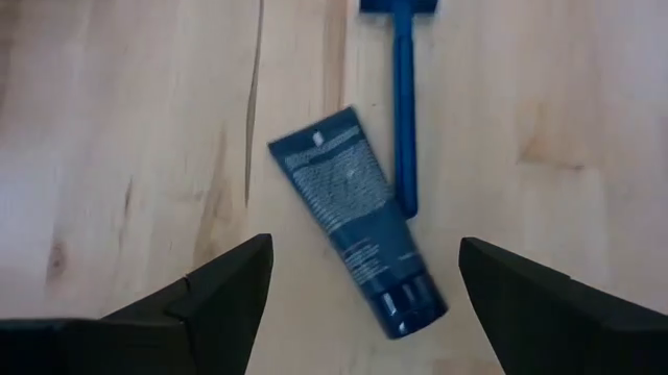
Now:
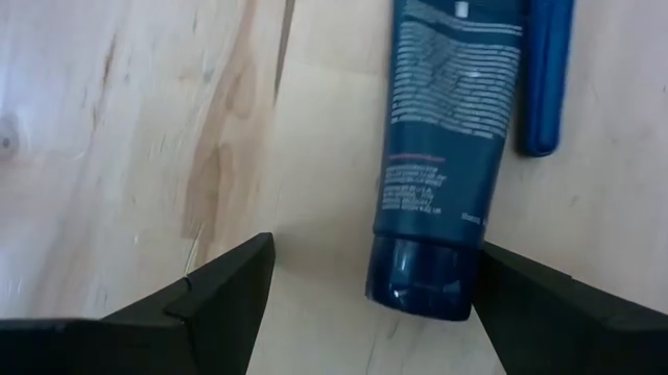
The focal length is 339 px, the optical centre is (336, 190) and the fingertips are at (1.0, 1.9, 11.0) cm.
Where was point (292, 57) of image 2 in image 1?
[254, 177]
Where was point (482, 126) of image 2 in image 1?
[377, 199]
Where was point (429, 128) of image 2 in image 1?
[349, 224]
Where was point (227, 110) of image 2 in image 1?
[214, 218]
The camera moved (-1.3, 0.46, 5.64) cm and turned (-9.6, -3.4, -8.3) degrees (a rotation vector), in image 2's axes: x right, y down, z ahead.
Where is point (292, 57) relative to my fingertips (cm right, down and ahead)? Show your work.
In image 1: (254, 177)
Lens distortion: small
Without the rotation = (254, 177) rotated by (9.6, 3.4, 8.3) degrees = (280, 109)
Shift in y = 109 − 57 = 52 px
Pixels from centre = 109 − 190 = -81 px
Depth = (focal length × move down − pixels from centre × move ahead) ÷ shift = (339 × 0.46 − (-81) × 5.64) ÷ 52 = (155.94 − (-456.84)) ÷ 52 = 612.78 ÷ 52 = 11.8 cm
Right of the camera = (x − centre x) × depth ÷ focal length = (292 − 336) × 11.8 ÷ 339 = -1.5 cm
Down from the camera = (y − centre y) × depth ÷ focal length = (57 − 190) × 11.8 ÷ 339 = -4.6 cm
Offset = (right, down, depth) − fingertips = (-1.5, -4.6, 11.8) − (1.0, 1.9, 11.0) = (-2.5, -6.5, 0.8) cm
Would closing now pinch that exact spot? no
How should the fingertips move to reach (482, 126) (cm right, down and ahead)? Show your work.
In image 1: (377, 199)
Lens distortion: small
Without the rotation = (377, 199) rotated by (9.6, 3.4, 8.3) degrees = (400, 149)
Shift in x = 400 − 482 = -82 px
Pixels from centre = 400 − 336 = 64 px
Depth = (focal length × move right − pixels from centre × move ahead) ÷ shift = (339 × (-1.3) − 64 × 5.64) ÷ (-82) = (-440.7 − 360.96) ÷ (-82) = -801.66 ÷ (-82) = 9.8 cm
Right of the camera = (x − centre x) × depth ÷ focal length = (482 − 336) × 9.8 ÷ 339 = 4.2 cm
Down from the camera = (y − centre y) × depth ÷ focal length = (126 − 190) × 9.8 ÷ 339 = -1.9 cm
Offset = (right, down, depth) − fingertips = (4.2, -1.9, 9.8) − (1.0, 1.9, 11.0) = (3.2, -3.8, -1.2) cm
Would closing now pinch that exact spot? no
